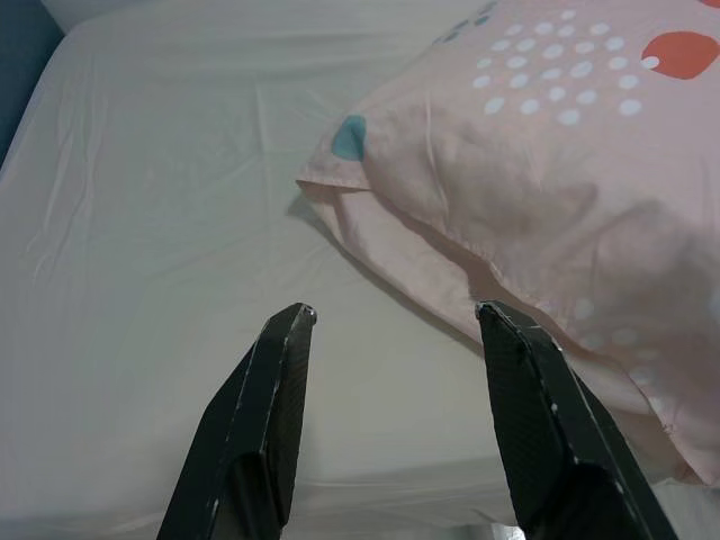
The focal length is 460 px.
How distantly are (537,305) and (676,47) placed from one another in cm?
20.2

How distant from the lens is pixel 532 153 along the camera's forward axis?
1.031 feet

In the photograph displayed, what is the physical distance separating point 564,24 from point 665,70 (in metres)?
0.09

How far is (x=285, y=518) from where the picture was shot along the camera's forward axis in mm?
78

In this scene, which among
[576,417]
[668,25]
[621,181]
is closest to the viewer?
[576,417]

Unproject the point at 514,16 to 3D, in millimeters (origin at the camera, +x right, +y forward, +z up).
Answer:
(130, 382, 213)

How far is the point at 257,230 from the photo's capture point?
504 millimetres

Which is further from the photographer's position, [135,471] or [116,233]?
[116,233]

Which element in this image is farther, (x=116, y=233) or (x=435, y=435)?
(x=116, y=233)

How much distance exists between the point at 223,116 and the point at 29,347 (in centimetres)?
36.2

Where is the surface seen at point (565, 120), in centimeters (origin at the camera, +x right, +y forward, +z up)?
(14.0, 31.2, 10.3)

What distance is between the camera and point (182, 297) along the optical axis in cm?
48.2

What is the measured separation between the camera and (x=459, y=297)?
0.38m

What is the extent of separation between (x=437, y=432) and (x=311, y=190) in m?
0.24

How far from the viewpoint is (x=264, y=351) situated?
0.08 meters

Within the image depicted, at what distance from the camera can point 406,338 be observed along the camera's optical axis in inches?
15.66

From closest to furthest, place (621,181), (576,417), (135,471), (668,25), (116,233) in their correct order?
(576,417) → (621,181) → (668,25) → (135,471) → (116,233)

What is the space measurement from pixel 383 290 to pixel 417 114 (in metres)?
0.16

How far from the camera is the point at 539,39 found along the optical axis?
1.164ft

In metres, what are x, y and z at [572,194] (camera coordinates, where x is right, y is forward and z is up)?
(0.138, 0.298, 0.050)

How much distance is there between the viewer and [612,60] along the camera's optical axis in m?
0.32

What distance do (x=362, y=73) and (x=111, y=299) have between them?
41.5cm

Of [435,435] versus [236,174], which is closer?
[435,435]
